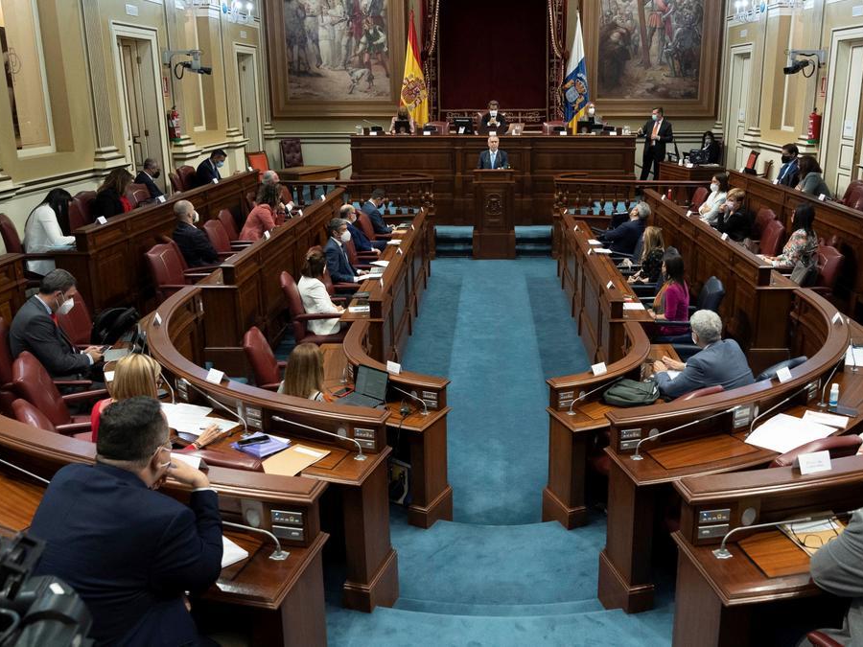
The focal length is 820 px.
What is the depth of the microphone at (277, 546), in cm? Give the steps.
Opposite edges: (227, 521), (282, 560)
Real span across the view ≈ 21.8 cm
Span in the image = sqrt((282 - 227)^2 + (560 - 521)^2) = 67 px
Distance from the camera = focal length * real span / span in the image = 820 * 21.8 / 67 = 266.8 cm
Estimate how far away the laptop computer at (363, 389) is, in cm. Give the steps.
Opposite edges: (335, 400), (385, 400)
Real span across the view ≈ 25.6 cm
Span in the image = 385 - 335 = 50 px
Distance from the camera = focal length * real span / span in the image = 820 * 25.6 / 50 = 419.8 cm
